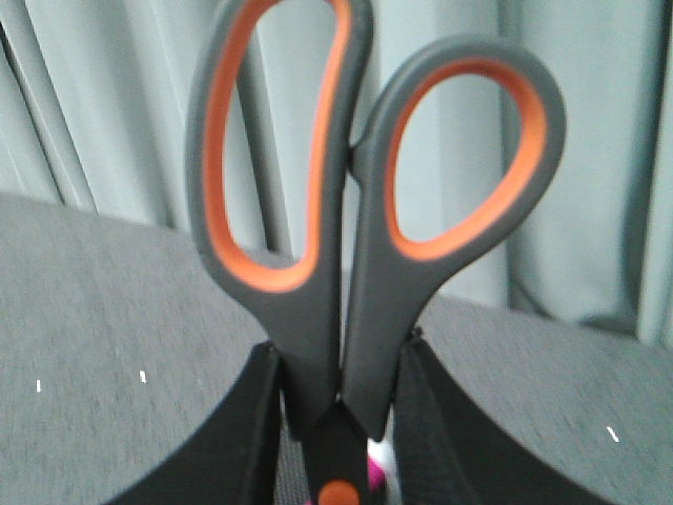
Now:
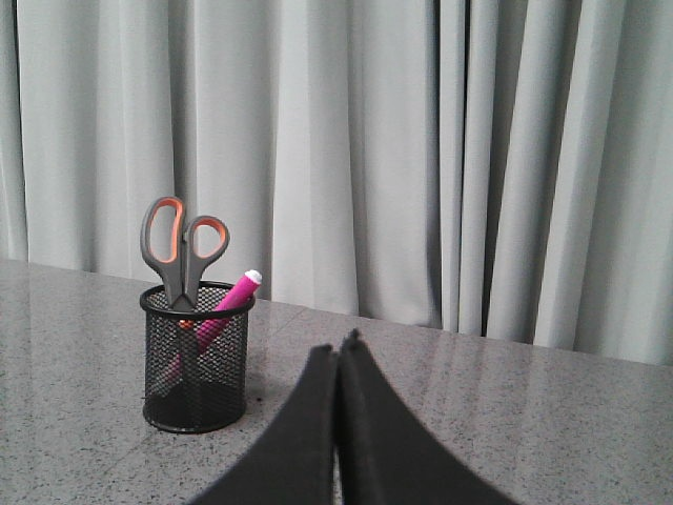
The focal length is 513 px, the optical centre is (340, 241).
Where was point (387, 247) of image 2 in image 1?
[558, 214]
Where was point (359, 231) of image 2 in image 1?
hidden
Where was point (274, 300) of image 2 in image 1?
hidden
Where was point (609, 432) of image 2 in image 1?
out of view
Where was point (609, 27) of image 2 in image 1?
out of view
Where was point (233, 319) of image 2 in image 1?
out of view
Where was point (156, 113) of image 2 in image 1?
[206, 26]
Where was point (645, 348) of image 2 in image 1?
out of view
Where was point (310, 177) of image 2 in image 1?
[443, 124]
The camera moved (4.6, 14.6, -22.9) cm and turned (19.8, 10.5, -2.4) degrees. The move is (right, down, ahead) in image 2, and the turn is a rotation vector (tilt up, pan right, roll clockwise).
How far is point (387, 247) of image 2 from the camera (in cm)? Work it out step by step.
Match in image 1: (558, 214)
Lens distortion: small
Corrected for the turn = (558, 214) rotated by (-19.8, -10.5, 2.4) degrees = (457, 400)
Parallax in y = 400 - 247 = 153 px
Pixels from centre = 400 - 241 = 159 px
Depth = (focal length * move down - pixels from centre * move ahead) / parallax = (513 * 14.6 - 159 * (-22.9)) / 153 = (7489.8 - (-3641.1)) / 153 = 11130.9 / 153 = 72.8 cm
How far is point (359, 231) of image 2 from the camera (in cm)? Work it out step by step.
Match in image 1: hidden, so can't triangulate
Estimated depth ~ 72.8 cm
